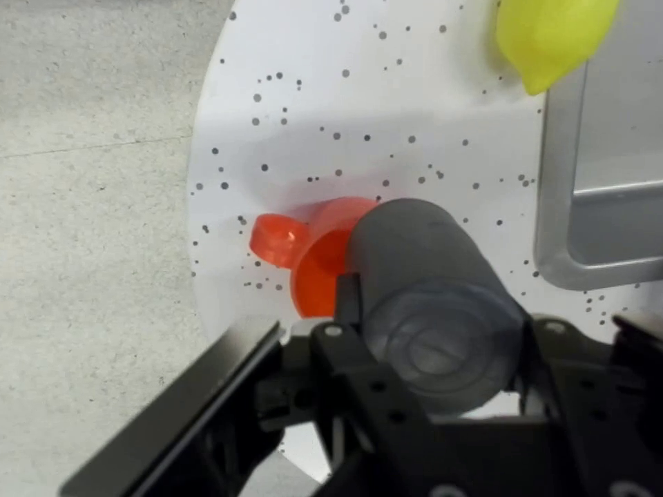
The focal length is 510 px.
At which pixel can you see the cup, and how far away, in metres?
(324, 273), 0.202 metres

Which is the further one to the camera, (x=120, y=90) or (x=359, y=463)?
(x=120, y=90)

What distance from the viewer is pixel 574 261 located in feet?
0.814

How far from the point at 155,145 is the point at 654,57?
0.669 metres

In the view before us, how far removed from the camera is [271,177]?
22.1 centimetres

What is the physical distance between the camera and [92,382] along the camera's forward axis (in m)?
0.952

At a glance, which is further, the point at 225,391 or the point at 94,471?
the point at 225,391

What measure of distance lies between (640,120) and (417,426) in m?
0.281

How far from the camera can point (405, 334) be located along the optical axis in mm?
136

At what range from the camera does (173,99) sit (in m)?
0.744

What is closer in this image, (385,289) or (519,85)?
(385,289)

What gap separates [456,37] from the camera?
20.1cm

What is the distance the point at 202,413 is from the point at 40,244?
86.5 centimetres

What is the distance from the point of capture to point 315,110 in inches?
8.26

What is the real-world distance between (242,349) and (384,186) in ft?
0.426

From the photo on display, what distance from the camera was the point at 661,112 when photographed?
287 mm

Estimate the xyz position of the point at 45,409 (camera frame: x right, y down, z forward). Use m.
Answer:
(-0.548, 0.309, 0.974)

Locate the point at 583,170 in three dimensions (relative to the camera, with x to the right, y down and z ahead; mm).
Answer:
(148, -46, 298)
